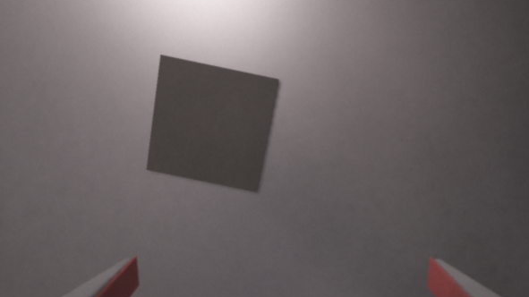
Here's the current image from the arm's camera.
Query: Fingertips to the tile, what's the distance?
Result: ~0.215 m
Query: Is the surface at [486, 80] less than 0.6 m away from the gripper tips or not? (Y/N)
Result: Y
